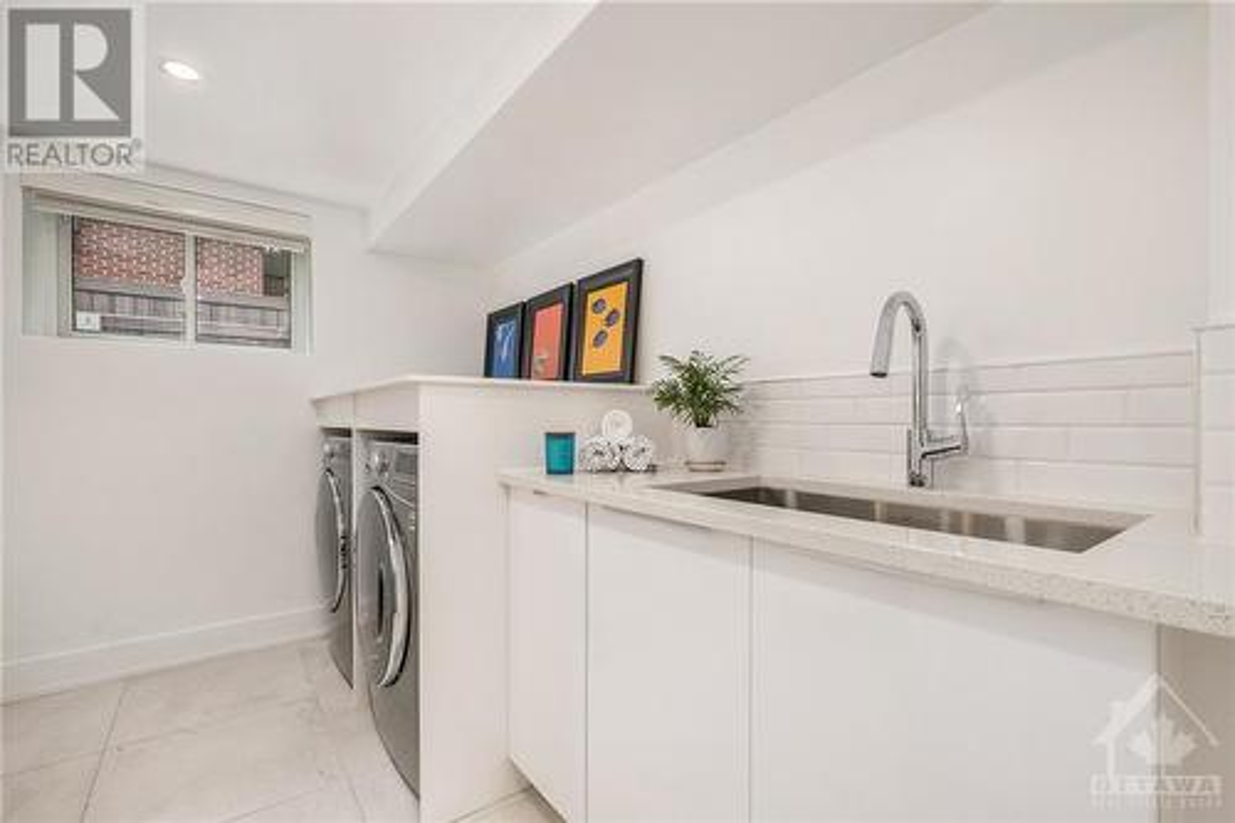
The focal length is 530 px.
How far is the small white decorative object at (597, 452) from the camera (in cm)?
155.8
